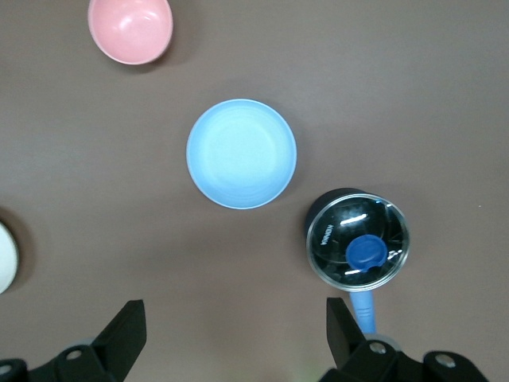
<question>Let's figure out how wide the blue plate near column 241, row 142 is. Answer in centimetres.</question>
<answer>20.0 cm</answer>
